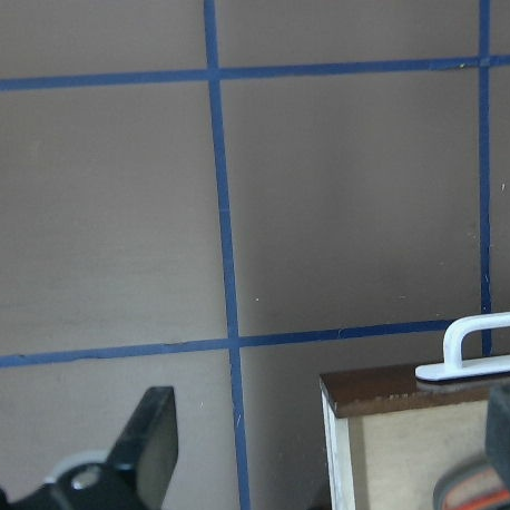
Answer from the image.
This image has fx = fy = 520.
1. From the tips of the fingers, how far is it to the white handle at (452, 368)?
roughly 7.7 inches
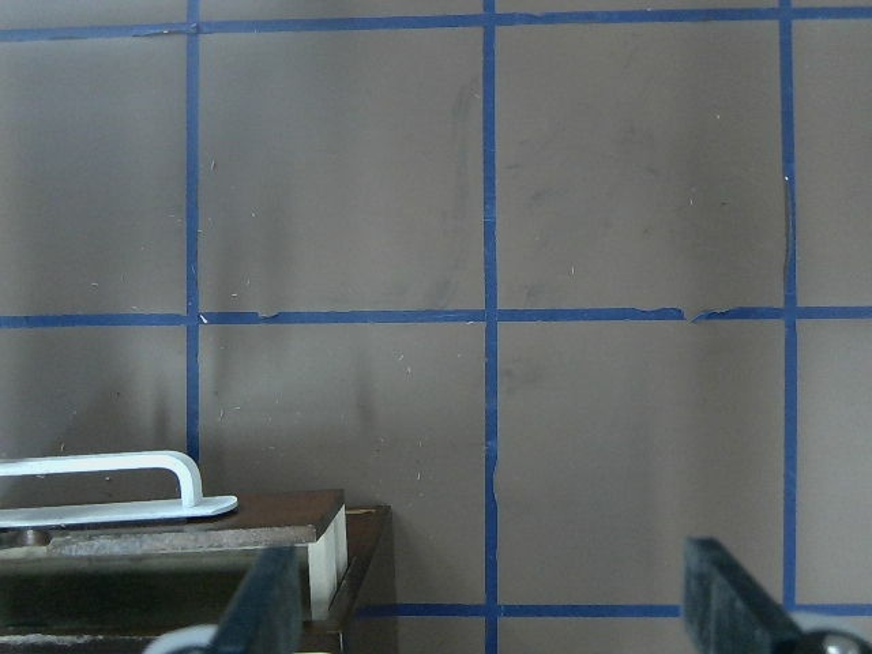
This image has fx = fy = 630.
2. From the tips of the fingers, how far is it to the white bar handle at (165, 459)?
roughly 11.6 inches
